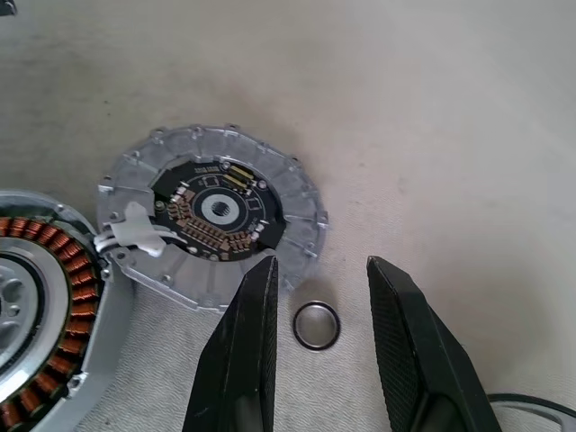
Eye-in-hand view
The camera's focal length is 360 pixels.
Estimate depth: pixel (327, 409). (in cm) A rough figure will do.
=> That's 13 cm.
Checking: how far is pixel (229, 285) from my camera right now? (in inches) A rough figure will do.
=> Around 5 in.
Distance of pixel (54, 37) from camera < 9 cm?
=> no
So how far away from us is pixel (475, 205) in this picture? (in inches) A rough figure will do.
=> Its depth is about 7 in.
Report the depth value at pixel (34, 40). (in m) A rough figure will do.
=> Somewhere near 0.21 m.
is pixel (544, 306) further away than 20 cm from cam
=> no
